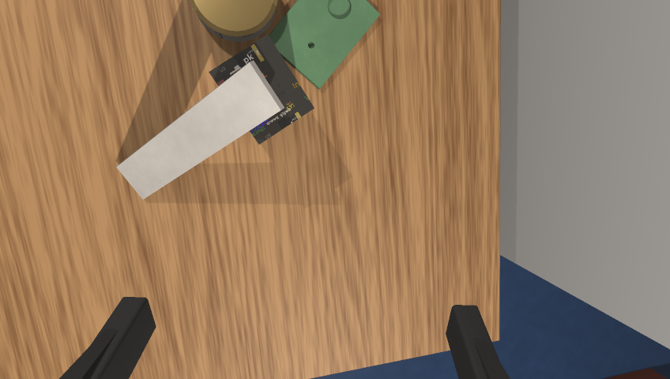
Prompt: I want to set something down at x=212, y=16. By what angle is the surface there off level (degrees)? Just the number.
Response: 1

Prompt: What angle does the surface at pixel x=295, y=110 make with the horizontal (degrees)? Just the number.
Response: 0

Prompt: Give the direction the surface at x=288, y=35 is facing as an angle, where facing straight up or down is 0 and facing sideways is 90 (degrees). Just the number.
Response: 0

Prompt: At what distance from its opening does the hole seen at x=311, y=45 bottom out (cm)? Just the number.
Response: 0.5

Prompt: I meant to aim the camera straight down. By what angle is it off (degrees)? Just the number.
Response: 15

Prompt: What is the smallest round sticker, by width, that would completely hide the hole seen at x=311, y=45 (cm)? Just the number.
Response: 0.7

